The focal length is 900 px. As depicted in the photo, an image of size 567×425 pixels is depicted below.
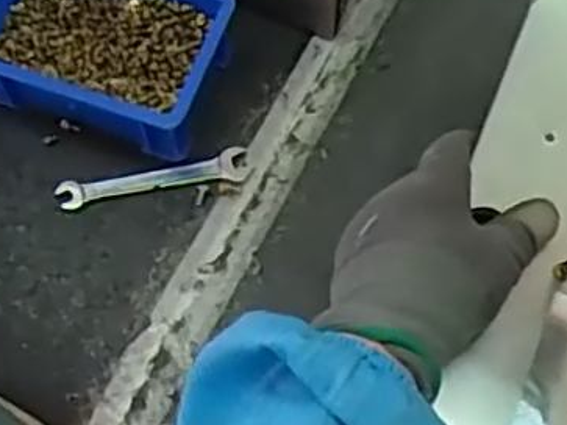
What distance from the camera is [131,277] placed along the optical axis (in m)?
0.54

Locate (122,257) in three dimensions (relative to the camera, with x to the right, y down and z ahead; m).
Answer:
(-0.098, 0.027, 0.546)

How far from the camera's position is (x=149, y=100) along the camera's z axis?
21.78 inches

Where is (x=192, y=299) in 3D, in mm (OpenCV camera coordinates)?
(-54, 51, 531)

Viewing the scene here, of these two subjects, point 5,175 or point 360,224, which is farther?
point 5,175

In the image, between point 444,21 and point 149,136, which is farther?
point 444,21

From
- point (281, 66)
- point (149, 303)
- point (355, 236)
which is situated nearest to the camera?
point (355, 236)

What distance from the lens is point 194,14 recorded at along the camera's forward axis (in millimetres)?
570

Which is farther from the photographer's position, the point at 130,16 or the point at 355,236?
the point at 130,16

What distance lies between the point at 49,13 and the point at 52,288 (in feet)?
0.60

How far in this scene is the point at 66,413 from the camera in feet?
1.68

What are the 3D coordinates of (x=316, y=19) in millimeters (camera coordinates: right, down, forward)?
(21, -127, 603)

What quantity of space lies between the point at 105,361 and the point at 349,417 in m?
0.22

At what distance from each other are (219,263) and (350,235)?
11.4cm

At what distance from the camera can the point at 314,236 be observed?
1.795 ft

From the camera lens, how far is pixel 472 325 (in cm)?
40.3

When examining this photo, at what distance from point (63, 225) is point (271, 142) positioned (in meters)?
0.14

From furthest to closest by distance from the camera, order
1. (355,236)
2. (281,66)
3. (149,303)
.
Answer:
(281,66)
(149,303)
(355,236)

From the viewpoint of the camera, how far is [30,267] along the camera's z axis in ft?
1.78

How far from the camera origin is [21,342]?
0.52 metres

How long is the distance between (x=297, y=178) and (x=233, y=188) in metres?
0.04

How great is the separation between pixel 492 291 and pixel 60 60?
1.044 feet

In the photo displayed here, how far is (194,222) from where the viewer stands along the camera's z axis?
55.2 cm
